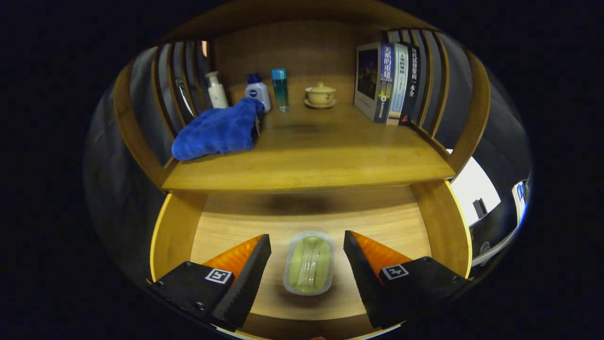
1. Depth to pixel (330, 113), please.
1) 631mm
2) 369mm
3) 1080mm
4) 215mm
2) 369mm
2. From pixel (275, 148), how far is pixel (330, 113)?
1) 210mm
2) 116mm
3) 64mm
1) 210mm
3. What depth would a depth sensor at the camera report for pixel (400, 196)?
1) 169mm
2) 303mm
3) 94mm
2) 303mm
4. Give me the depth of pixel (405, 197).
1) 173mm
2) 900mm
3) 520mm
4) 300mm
4) 300mm
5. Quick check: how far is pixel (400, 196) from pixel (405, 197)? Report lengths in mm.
13mm
